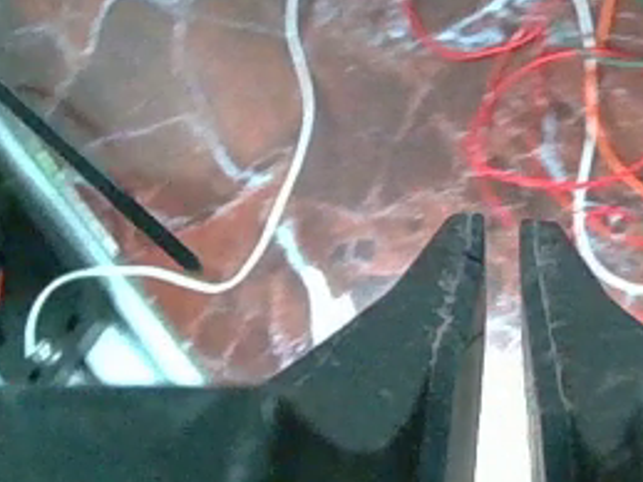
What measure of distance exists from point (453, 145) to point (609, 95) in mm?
69

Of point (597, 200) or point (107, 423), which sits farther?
point (597, 200)

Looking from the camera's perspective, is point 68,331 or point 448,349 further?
point 68,331

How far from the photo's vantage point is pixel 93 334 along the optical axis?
49.1cm

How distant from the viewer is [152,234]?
48.1 centimetres

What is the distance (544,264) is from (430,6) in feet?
1.00

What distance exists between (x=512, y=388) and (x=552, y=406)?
30.3cm

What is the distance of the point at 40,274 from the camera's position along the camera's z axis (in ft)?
1.66

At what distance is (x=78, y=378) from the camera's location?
50.2cm

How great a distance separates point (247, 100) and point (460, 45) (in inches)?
4.35

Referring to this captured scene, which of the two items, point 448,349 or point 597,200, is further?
point 597,200

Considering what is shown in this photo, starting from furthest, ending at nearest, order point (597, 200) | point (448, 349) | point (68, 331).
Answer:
point (68, 331), point (597, 200), point (448, 349)

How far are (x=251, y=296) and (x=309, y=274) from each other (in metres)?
0.03

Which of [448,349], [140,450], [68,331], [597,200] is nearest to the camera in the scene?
[140,450]

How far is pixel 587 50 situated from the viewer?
0.36m

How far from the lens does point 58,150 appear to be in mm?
524

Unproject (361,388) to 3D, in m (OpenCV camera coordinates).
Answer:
(0.004, 0.012, 0.083)

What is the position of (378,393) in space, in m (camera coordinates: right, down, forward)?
(0.005, 0.012, 0.081)

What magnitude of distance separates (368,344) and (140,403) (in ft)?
0.19

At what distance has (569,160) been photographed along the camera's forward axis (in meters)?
0.36

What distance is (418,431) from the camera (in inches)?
2.74

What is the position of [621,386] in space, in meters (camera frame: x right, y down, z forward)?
(0.025, 0.012, 0.080)

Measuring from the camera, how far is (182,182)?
47.4 centimetres
